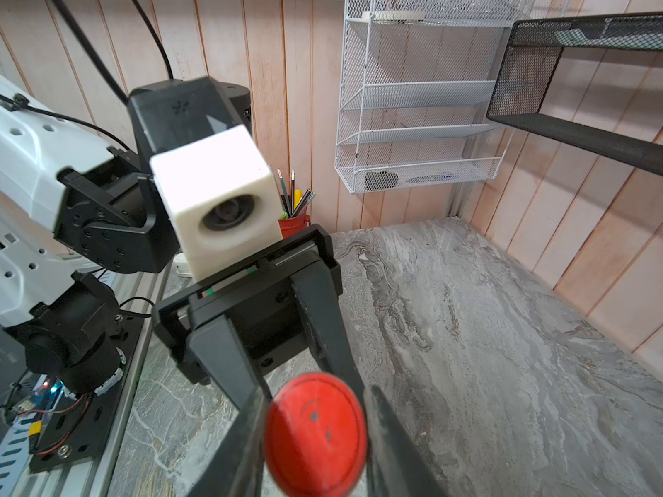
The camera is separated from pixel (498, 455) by 0.329 meters.
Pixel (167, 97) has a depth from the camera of 0.092 meters.
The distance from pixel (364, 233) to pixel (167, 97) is 0.604 meters.
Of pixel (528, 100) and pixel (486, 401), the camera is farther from pixel (528, 100).
